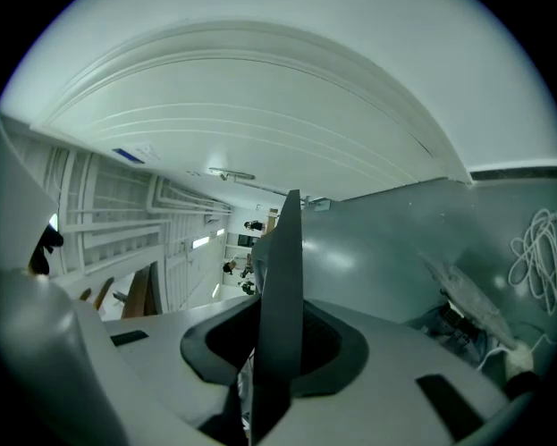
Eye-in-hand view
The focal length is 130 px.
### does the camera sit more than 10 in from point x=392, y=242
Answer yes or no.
Yes.

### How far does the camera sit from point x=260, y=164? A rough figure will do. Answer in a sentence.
The estimated depth of point x=260, y=164 from the camera is 29 in.

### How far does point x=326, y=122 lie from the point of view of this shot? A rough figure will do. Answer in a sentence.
The estimated depth of point x=326, y=122 from the camera is 14 in.

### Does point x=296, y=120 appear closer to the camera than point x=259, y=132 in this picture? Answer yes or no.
Yes.

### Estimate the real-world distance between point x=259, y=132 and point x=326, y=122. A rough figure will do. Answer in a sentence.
From point x=259, y=132 to point x=326, y=122 it is 10 in.

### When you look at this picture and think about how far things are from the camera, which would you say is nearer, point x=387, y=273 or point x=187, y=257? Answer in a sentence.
Checking point x=387, y=273 against point x=187, y=257, the one with less depth is point x=387, y=273.

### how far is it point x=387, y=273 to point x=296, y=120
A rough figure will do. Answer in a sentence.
The real-world distance between point x=387, y=273 and point x=296, y=120 is approximately 34 in.

